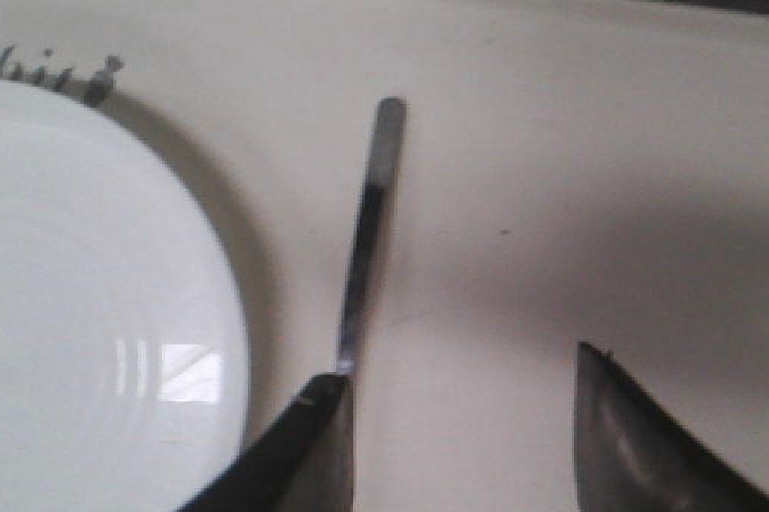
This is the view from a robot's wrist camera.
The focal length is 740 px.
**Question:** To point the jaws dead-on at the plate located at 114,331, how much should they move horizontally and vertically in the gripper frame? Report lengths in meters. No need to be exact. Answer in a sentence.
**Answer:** To line the gripper up with the plate located at 114,331 in its own frame, it should move 0.11 m to the left and 0.05 m down.

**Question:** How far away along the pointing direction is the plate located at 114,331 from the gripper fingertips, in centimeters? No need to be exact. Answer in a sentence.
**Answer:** The approach-axis offset between the TCP and the plate located at 114,331 is 11 cm.

